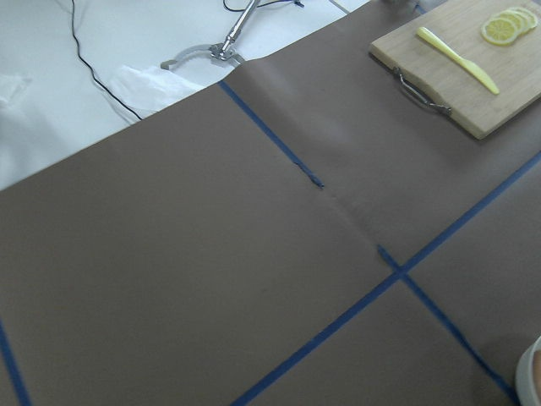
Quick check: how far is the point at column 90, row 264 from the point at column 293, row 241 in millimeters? 243 millimeters
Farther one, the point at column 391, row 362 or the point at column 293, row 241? the point at column 293, row 241
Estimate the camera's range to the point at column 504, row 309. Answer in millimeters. 451 millimeters
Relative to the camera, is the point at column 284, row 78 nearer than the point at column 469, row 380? no
